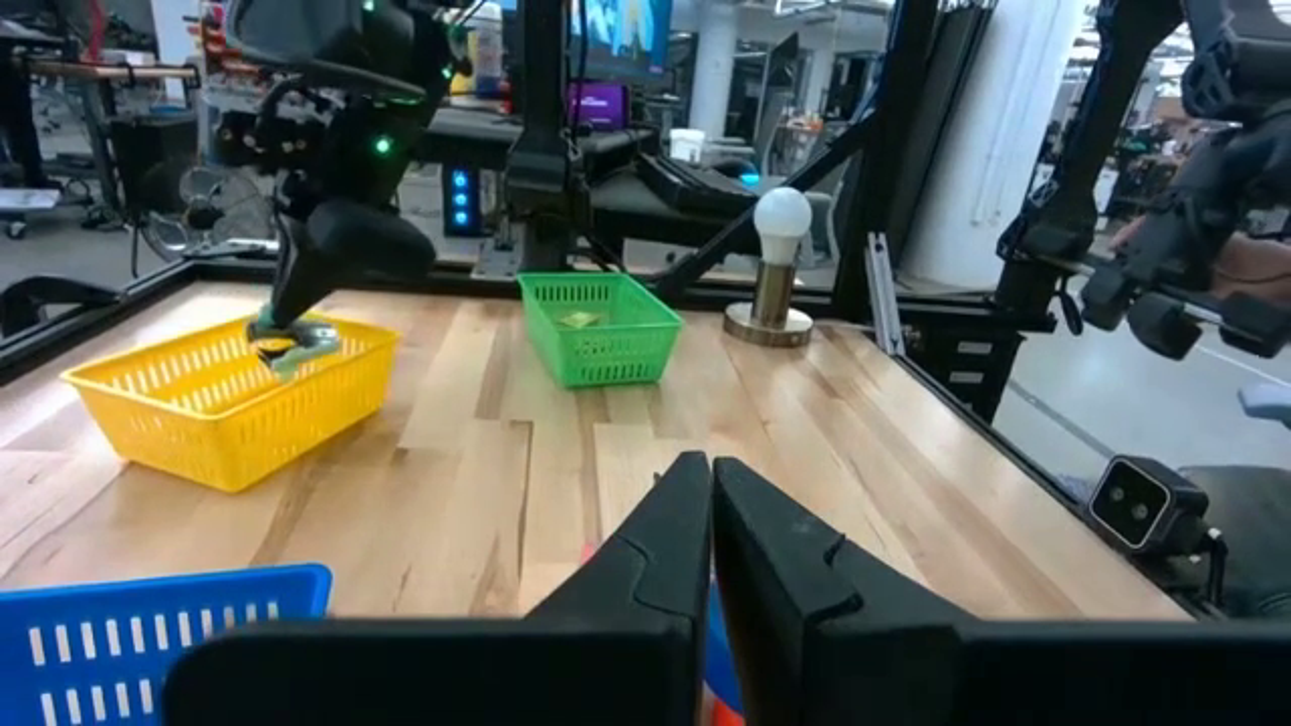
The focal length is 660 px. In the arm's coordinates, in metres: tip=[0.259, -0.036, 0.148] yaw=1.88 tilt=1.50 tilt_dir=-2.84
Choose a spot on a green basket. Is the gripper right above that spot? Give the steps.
Green basket: at (616, 351)
Going straight down, the gripper lands: below the picture
Gap right in the picture ≈ -0.026 m
Gap up in the picture ≈ 0.415 m
Picture right, in the arm's axes = (cos(yaw), sin(yaw)) = (cos(1.88), sin(1.88)) = (-0.304, 0.953)
Picture up, in the arm's axes = (-sin(yaw), cos(yaw)) = (-0.953, -0.304)
Move = gap right · picture right + gap up · picture up = -0.026 · (-0.304, 0.953) + 0.415 · (-0.953, -0.304) = (-0.388, -0.151) m
Goal = tip + move = (0.259, -0.036) + (-0.388, -0.151) = (-0.129, -0.187) m
Distance to move = √((-0.388)² + (-0.151)²) = 0.416 m
Lined up (within 0.02 m)? 0.416 ≥ 0.02, so no
